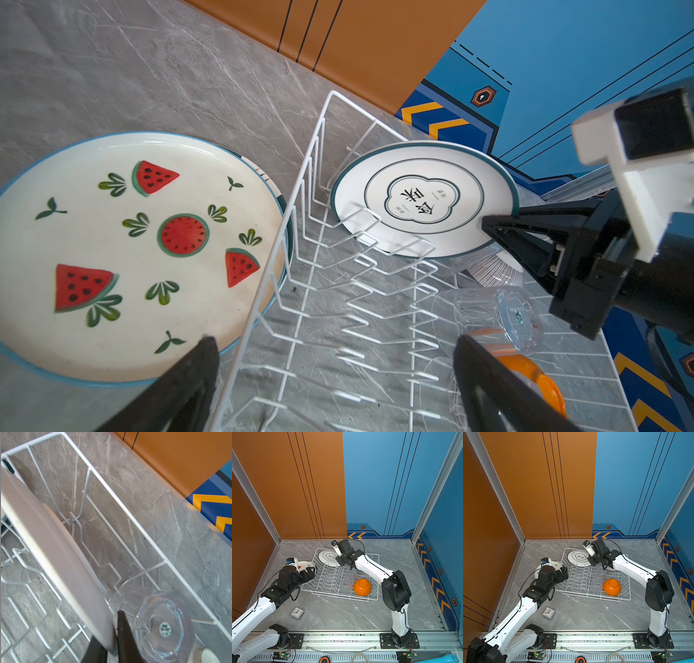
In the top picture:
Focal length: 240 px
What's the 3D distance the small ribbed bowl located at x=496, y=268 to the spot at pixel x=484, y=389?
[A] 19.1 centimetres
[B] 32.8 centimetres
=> [B]
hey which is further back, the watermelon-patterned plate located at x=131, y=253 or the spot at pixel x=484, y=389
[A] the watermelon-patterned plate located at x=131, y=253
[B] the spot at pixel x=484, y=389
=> [A]
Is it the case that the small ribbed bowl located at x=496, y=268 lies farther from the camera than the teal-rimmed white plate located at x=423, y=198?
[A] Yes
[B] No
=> [A]
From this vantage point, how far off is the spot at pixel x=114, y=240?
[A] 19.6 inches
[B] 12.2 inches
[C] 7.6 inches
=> [C]
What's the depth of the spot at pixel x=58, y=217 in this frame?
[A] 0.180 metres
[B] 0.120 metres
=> [A]
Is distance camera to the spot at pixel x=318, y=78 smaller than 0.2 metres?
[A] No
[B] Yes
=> [A]
